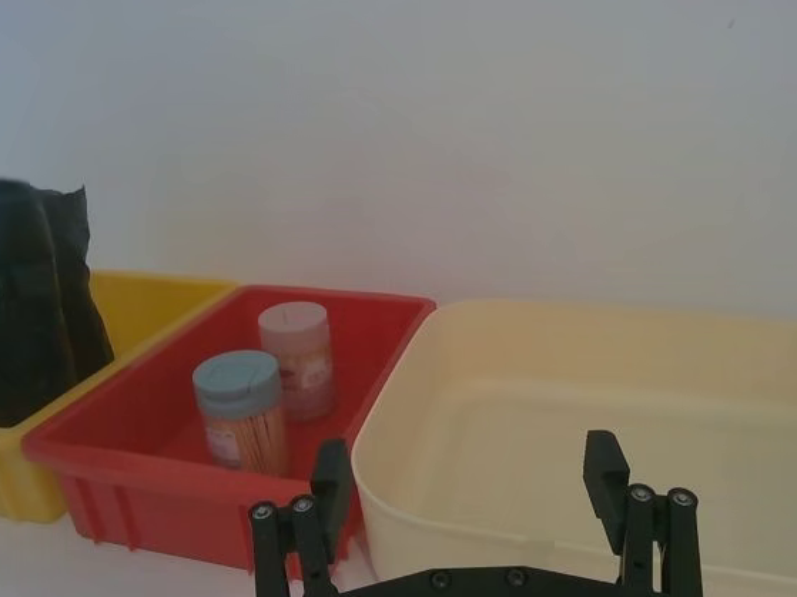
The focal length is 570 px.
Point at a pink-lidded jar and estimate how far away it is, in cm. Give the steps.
Location: (295, 325)
Edges: (291, 302), (304, 419)
Span in pixels = √((304 − 291)² + (419 − 302)²) = 118 px
Real span ≈ 8.9 cm
Distance from the camera = focal length × real span / span in pixels = 570 × 8.9 / 118 = 43.0 cm
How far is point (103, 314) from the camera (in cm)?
53.8
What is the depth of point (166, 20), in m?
0.499
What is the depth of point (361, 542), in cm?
32.3
